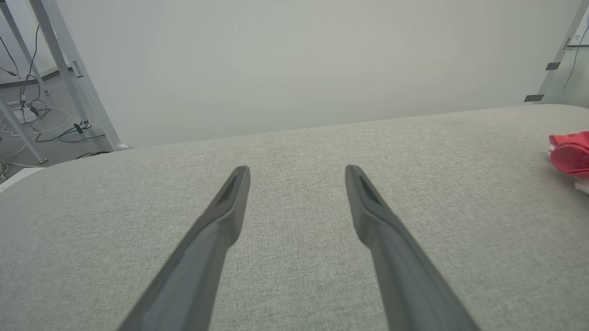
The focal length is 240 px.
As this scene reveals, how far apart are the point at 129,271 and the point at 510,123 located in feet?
1.783

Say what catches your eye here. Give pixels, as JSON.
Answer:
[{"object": "garment", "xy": [575, 152]}]

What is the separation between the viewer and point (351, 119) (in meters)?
0.639

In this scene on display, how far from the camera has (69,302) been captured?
0.170 m

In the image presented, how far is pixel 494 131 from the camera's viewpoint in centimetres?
35.7

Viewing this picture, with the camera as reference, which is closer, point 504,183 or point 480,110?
point 504,183

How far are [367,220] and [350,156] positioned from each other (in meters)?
0.232

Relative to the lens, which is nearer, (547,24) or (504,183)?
(504,183)

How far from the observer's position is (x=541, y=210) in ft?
0.734

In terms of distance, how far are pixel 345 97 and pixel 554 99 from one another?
0.660 metres

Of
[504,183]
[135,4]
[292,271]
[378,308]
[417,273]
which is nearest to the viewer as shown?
[417,273]

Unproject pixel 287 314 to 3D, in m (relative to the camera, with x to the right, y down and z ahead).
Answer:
(-0.004, 0.100, 0.162)

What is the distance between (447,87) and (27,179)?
88.5 centimetres

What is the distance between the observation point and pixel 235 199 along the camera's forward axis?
83mm

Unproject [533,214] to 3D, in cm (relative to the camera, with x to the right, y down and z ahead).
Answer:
(22.2, 4.6, 21.9)

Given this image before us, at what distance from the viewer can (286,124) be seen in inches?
24.59

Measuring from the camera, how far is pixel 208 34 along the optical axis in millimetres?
480

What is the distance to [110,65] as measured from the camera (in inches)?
19.37
